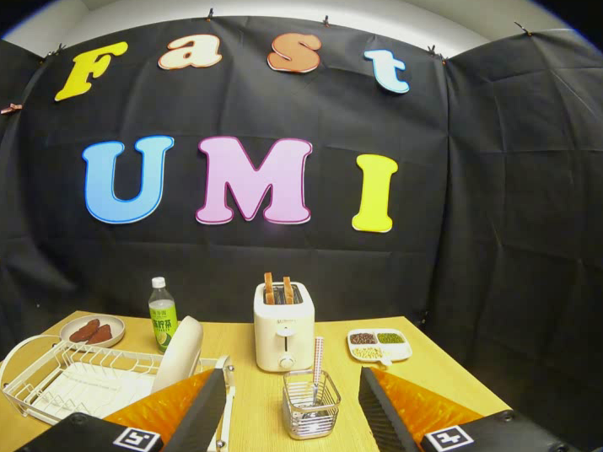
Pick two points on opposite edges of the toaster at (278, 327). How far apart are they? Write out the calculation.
Physical size ~ 11.4 cm
Edge pixels: (254, 328), (313, 326)
Apparent size = sqrt((313 - 254)**2 + (328 - 326)**2) = 59 px
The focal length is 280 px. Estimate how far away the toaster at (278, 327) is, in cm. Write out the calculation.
Distance from the camera = focal length * physical size / apparent size = 280 * 11.4 / 59 = 54.1 cm
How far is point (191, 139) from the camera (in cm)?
71.5
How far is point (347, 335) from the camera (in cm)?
69.2
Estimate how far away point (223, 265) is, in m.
0.82
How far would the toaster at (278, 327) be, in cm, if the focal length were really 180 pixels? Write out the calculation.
Distance from the camera = focal length * physical size / apparent size = 180 * 11.4 / 59 = 34.8 cm
